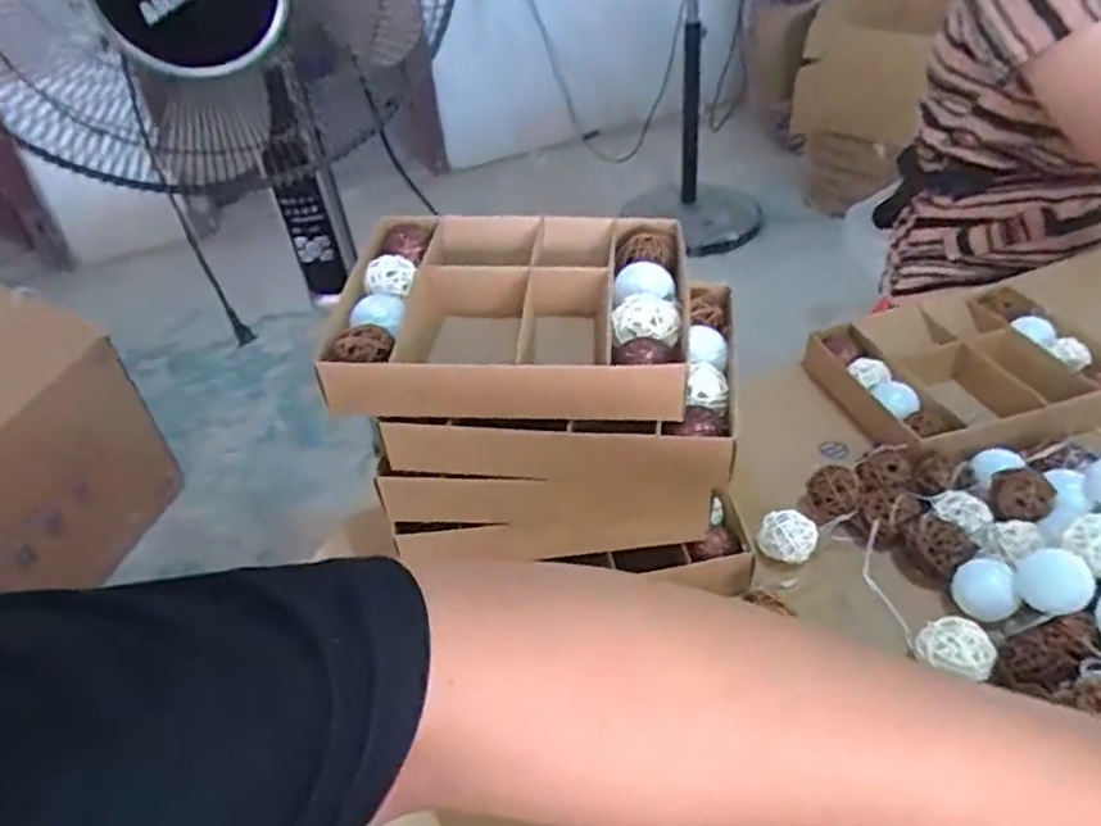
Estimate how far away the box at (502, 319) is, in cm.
50.8
